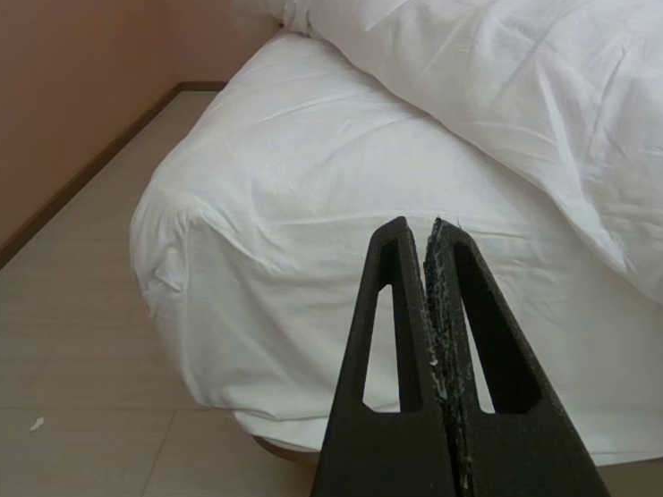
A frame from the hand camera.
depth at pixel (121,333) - 45.5 inches
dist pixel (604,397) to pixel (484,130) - 11.1 inches
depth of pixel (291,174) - 21.1 inches
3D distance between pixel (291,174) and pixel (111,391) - 26.9 inches
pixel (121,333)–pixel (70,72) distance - 37.4 inches
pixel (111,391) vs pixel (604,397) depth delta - 19.7 inches
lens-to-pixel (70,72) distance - 68.3 inches
